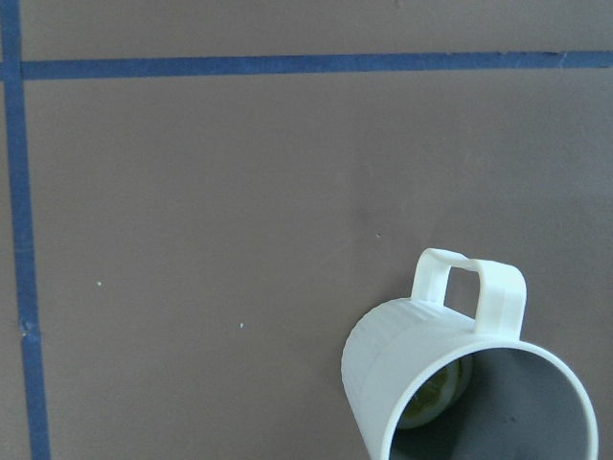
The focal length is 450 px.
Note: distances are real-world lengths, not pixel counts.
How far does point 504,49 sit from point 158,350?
0.837 ft

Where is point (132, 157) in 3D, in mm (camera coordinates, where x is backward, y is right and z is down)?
(-234, -92, -39)

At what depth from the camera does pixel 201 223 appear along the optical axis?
239 millimetres

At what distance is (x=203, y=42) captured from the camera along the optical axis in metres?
0.236

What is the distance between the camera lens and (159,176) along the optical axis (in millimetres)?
236

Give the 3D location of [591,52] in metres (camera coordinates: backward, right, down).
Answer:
(-0.259, 0.166, -0.105)

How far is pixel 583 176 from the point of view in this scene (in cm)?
26.1

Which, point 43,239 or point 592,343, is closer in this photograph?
point 43,239

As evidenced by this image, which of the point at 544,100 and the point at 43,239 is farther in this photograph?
the point at 544,100

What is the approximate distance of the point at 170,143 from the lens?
0.236 metres

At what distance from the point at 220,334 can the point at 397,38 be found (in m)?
0.189

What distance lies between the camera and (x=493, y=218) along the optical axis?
25.6 cm

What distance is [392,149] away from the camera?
0.248 metres

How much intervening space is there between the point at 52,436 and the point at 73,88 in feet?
0.601

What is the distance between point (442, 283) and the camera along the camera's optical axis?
237mm

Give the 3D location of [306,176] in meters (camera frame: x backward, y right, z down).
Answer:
(-0.244, -0.001, -0.031)

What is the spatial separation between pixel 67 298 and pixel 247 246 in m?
0.097

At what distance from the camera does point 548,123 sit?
0.845 ft

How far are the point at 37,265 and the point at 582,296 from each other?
0.306 meters

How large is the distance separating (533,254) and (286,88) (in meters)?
0.170
